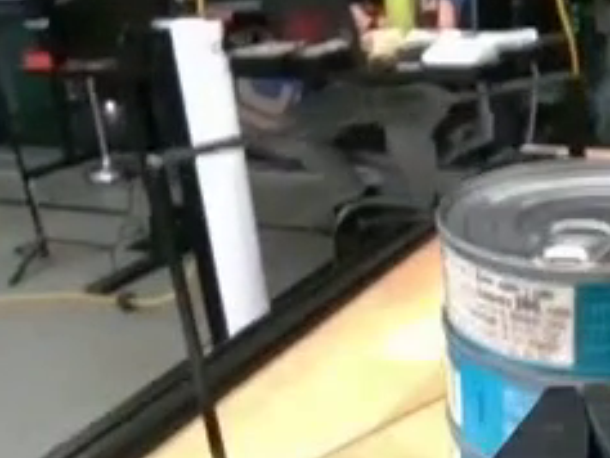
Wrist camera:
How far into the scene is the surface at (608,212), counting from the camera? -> 0.22 metres.
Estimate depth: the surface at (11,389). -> 2.66 metres.
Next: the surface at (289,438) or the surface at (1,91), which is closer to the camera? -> The surface at (289,438).
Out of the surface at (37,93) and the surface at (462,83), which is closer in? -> The surface at (462,83).
